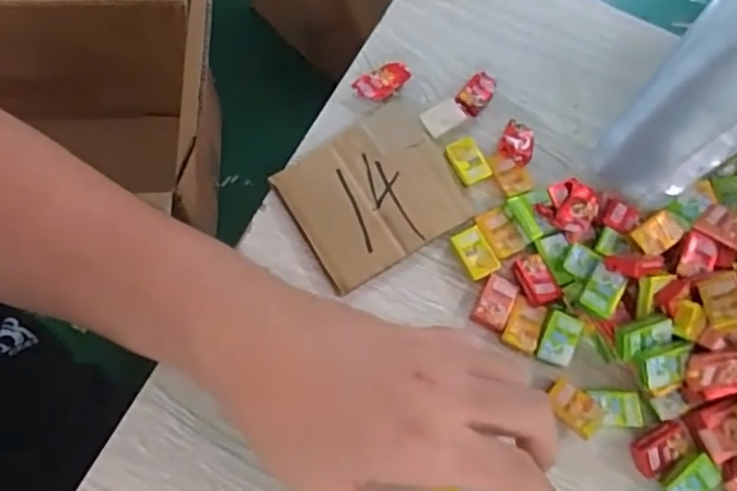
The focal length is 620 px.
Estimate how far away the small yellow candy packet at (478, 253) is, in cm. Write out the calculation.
Endpoints: (460, 230), (487, 277)
Physical size: about 2.9 cm
Size in the image = sqrt((487 - 460)^2 + (277 - 230)^2) = 54 px
Depth = focal length * physical size / size in the image = 620 * 2.9 / 54 = 33.3 cm
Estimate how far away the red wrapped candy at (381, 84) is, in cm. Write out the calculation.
Endpoints: (357, 96), (410, 70)
Physical size: about 3.5 cm
Size in the image = sqrt((410 - 357)^2 + (96 - 70)^2) = 59 px
Depth = focal length * physical size / size in the image = 620 * 3.5 / 59 = 36.8 cm
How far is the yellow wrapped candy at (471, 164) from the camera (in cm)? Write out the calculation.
Endpoints: (455, 140), (480, 183)
Physical size: about 2.9 cm
Size in the image = sqrt((480 - 455)^2 + (183 - 140)^2) = 50 px
Depth = focal length * physical size / size in the image = 620 * 2.9 / 50 = 36.0 cm
